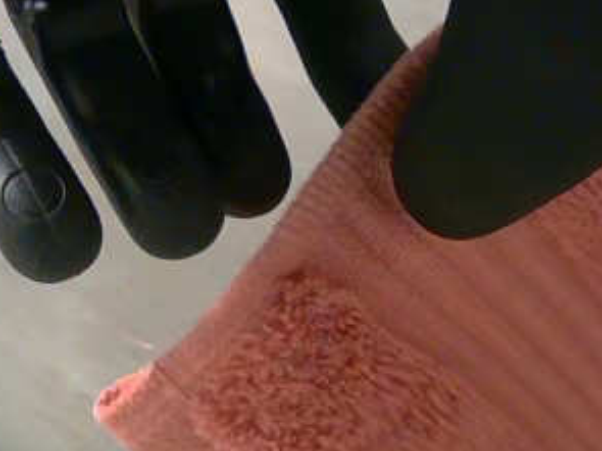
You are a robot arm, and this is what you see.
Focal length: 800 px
Question: Along the viewing direction, how far away is the surface at <15, 339>?
Options: 940 millimeters | 1365 millimeters | 445 millimeters | 647 millimeters
Answer: 647 millimeters

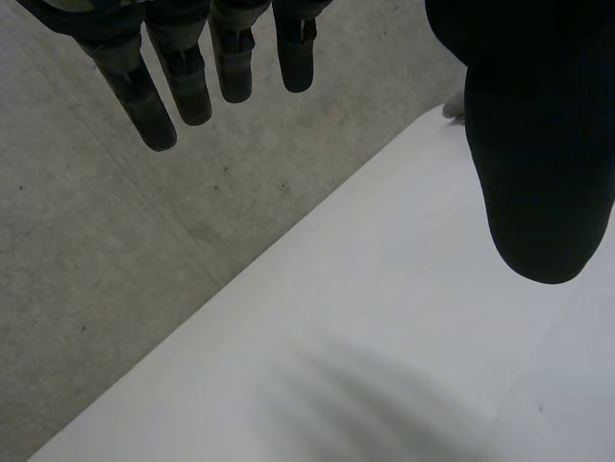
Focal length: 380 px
Question: Along the viewing direction, how far away is the surface at <357, 298>?
Options: 675 millimeters | 1143 millimeters | 399 millimeters
Answer: 399 millimeters

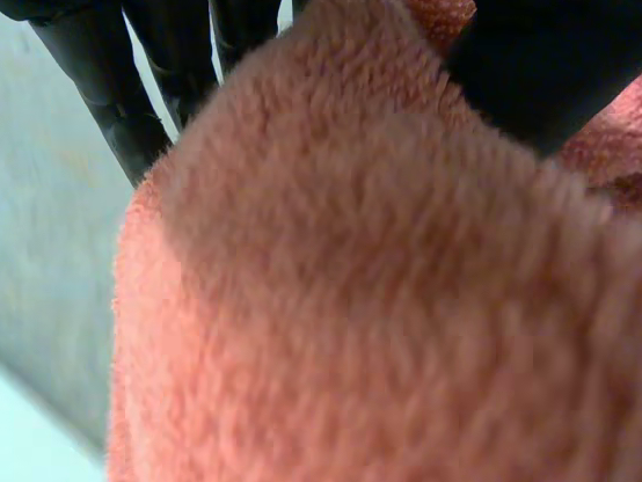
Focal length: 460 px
Question: Along the viewing direction, how far away is the surface at <93, 265>?
Options: 352 millimeters | 494 millimeters
Answer: 494 millimeters

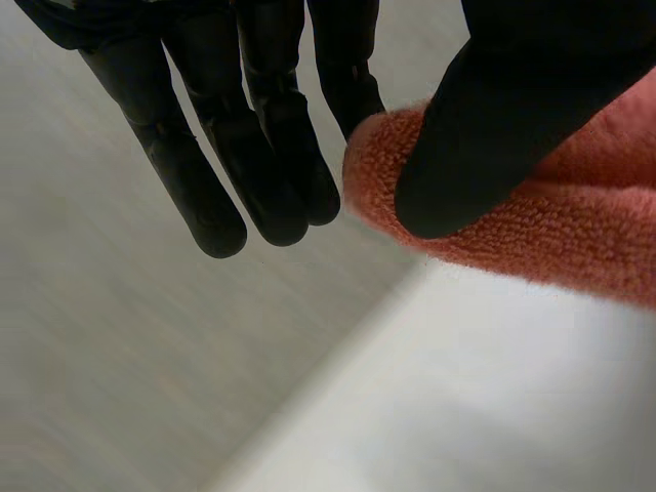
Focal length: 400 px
Question: Along the viewing direction, how far away is the surface at <355, 332>?
Options: 1020 millimeters | 589 millimeters | 1767 millimeters
Answer: 589 millimeters

